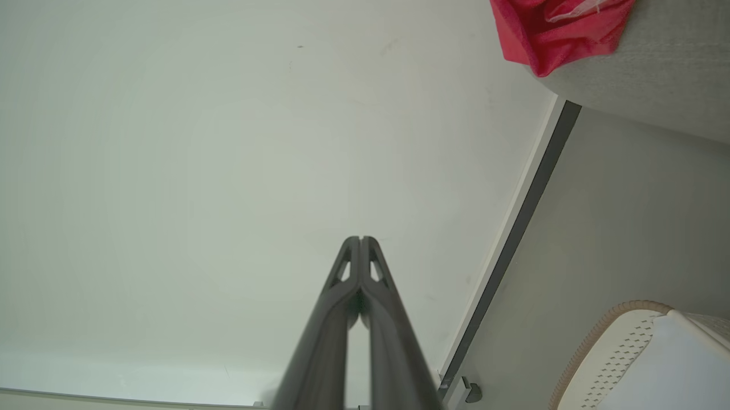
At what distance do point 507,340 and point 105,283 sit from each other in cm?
113.7

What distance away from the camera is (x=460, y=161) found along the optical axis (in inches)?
25.01

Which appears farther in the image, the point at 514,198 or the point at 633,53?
the point at 514,198

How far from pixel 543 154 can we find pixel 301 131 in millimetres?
537

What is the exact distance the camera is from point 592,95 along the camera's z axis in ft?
0.84

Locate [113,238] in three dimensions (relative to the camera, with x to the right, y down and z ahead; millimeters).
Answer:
(-633, 28, 681)

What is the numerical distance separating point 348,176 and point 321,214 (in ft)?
0.39

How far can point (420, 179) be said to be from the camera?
65.2 cm

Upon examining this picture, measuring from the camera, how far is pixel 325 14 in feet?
1.57

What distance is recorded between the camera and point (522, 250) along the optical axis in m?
0.75

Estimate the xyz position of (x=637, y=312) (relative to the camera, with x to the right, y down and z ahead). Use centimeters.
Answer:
(34.9, 11.0, 34.2)

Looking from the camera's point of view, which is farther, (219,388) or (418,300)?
(219,388)

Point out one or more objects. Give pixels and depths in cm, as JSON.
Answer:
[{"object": "clothing", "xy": [556, 28], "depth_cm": 20.2}, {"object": "seat", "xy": [661, 68], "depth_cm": 16.7}]

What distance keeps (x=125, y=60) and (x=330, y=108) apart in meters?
0.39

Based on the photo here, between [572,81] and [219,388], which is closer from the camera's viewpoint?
[572,81]

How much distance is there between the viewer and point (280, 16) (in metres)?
0.48

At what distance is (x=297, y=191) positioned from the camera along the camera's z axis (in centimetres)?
65.1

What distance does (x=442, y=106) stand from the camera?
22.46 inches
